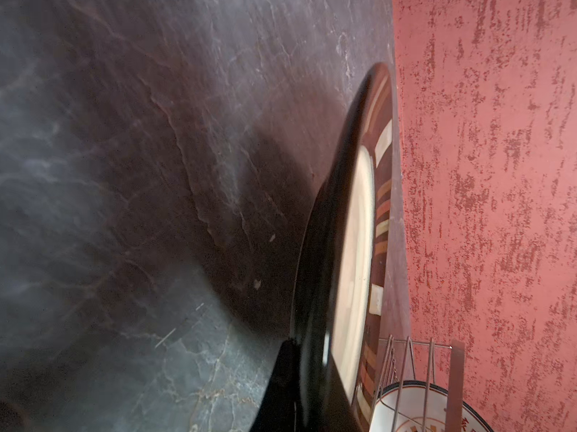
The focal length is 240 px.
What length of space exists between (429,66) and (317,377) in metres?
0.471

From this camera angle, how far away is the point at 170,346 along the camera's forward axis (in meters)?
0.112

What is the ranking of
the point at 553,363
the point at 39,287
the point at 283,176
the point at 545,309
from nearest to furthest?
the point at 39,287
the point at 283,176
the point at 545,309
the point at 553,363

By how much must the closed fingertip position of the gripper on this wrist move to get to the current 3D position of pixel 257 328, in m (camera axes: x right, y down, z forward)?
(-0.025, 0.015, 0.060)

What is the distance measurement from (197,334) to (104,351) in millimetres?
37

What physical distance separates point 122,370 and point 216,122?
0.106m

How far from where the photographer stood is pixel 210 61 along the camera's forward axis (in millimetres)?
119

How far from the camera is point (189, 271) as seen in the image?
117 mm

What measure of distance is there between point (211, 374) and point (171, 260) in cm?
6.3

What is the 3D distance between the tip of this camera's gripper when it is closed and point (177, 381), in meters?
0.063

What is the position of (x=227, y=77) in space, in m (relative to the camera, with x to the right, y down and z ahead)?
(-0.031, -0.067, 0.128)

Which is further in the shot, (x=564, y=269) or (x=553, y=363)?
(x=553, y=363)

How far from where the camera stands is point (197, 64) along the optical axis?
0.114 metres

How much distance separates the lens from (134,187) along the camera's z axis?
3.83 inches

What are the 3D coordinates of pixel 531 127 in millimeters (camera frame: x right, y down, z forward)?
(366, -125, 340)

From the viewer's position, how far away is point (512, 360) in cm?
53.2

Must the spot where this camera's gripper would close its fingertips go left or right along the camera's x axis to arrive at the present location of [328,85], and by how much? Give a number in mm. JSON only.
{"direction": "right", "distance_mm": 29}

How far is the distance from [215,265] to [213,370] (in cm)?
5.2

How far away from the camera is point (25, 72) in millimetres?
74

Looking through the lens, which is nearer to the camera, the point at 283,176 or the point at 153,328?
the point at 153,328

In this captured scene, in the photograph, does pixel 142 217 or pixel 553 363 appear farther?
pixel 553 363

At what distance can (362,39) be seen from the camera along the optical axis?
0.862 feet

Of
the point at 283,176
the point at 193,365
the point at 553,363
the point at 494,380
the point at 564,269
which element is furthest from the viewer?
the point at 494,380

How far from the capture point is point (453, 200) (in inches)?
17.69

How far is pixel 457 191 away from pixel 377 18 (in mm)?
315

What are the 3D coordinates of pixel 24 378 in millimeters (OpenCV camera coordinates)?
(-78, 45, 77)

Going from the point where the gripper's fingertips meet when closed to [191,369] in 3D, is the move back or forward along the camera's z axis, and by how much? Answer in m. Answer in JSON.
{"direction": "forward", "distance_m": 0.026}
